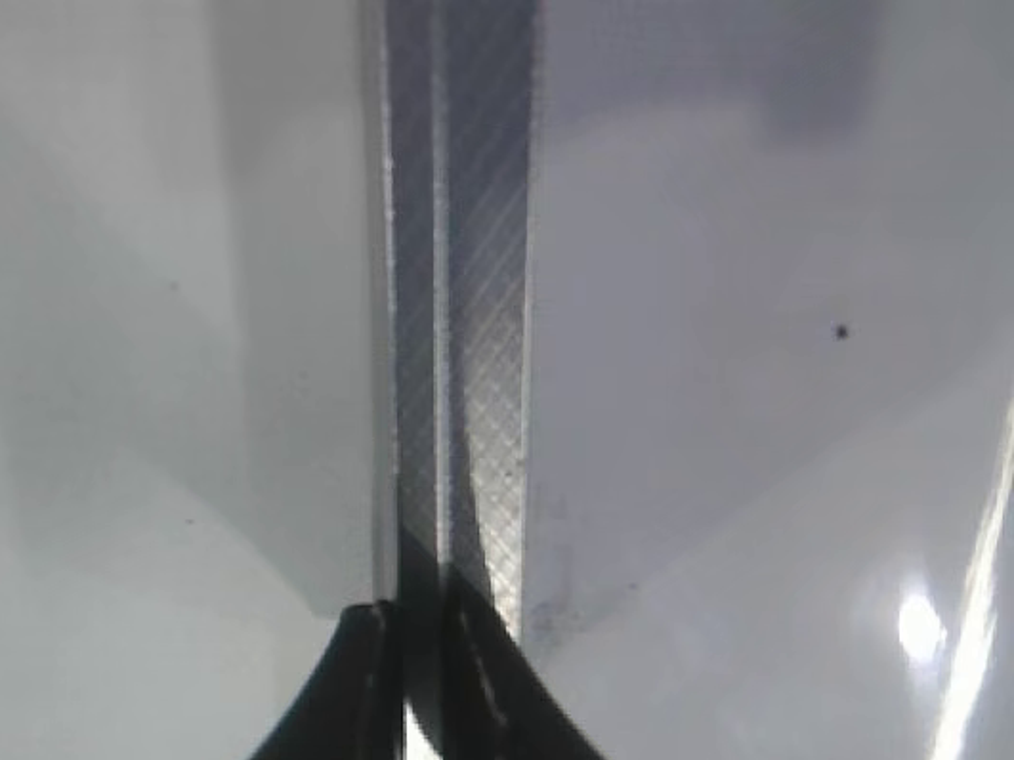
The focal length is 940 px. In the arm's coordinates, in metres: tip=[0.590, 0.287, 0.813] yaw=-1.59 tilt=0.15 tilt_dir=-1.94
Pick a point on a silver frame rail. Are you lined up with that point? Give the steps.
Silver frame rail: at (461, 380)
Where the gripper would land: (415, 666)
Gap right in the image: about 0.004 m
Gap up in the image: about 0.041 m
Image right, in the arm's axes = (cos(yaw), sin(yaw)) = (cos(-1.59), sin(-1.59)) = (-0.019, -1.000)
Image up, in the arm's axes = (-sin(yaw), cos(yaw)) = (1.000, -0.019)
Move = gap right * image right + gap up * image up = 0.004 * (-0.019, -1.000) + 0.041 * (1.000, -0.019) = (0.041, -0.005) m
Target = tip + move = (0.590, 0.287) + (0.041, -0.005) = (0.631, 0.282) m
Distance to move = sqrt(0.041^2 + (-0.005)^2) = 0.041 m
Lined up (within 0.02 m)? 0.041 >= 0.02, so no
